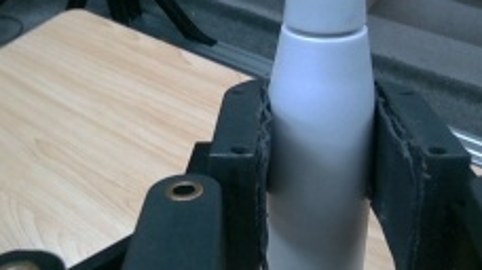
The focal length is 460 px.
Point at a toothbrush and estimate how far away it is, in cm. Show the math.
Position in the image: (322, 152)
Edges: (269, 87), (373, 89)
Size in pixels = √((373 - 269)² + (89 - 87)²) = 104 px
Actual size ≈ 2.0 cm
Depth = focal length · actual size / size in pixels = 460 · 2.0 / 104 = 8.8 cm
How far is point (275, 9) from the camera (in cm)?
165.0
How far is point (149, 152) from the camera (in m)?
0.42
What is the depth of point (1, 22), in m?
1.67
